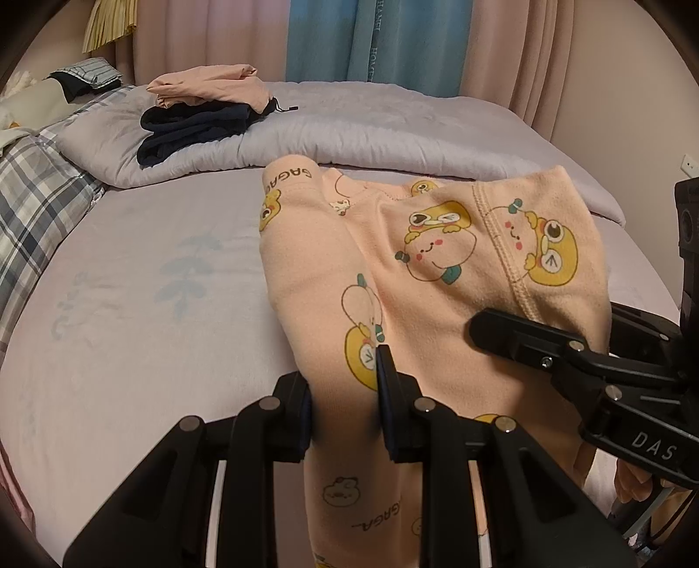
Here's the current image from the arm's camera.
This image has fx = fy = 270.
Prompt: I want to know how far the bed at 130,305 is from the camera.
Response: 9.0 inches

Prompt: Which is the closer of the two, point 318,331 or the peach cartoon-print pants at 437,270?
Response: point 318,331

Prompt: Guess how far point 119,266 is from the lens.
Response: 10.4 inches

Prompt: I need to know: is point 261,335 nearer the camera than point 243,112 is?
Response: yes

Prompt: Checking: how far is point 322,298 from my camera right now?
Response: 3.8 inches

